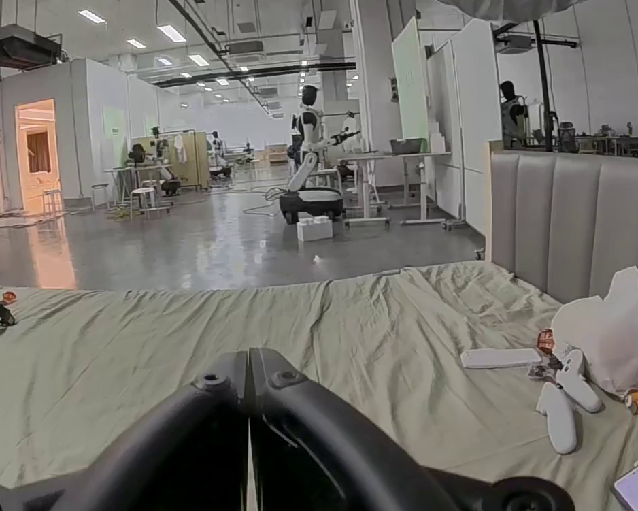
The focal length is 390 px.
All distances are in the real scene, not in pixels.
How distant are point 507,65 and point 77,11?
9.21 m

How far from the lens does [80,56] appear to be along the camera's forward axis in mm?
6072

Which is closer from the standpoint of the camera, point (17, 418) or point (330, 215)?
point (17, 418)

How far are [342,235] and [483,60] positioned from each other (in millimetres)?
2049

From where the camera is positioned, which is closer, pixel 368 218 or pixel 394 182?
pixel 368 218

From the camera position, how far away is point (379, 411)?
23.60 inches

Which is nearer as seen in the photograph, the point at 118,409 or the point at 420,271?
the point at 118,409

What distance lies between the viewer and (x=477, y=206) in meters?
3.17

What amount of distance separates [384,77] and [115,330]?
5686 mm

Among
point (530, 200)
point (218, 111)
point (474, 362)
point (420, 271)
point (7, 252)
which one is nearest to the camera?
point (474, 362)

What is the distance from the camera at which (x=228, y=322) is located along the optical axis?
93.6 centimetres

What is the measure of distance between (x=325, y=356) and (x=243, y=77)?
7.18 meters

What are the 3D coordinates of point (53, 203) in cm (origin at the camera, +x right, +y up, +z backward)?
(-487.2, 81.3, -594.4)

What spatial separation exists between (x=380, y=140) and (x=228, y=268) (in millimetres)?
3563

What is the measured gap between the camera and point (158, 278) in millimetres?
2861

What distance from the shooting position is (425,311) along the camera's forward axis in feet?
3.05

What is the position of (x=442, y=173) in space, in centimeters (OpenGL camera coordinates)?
(136.8, 85.2, -406.2)

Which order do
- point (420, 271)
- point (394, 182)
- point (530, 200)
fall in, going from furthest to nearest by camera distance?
point (394, 182) > point (420, 271) > point (530, 200)

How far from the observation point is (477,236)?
10.872ft

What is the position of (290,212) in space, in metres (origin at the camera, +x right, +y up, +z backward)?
(-0.319, 0.475, -4.287)

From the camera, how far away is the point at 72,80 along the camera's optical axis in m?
5.72

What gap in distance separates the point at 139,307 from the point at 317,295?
506 millimetres

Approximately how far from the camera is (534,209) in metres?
0.93
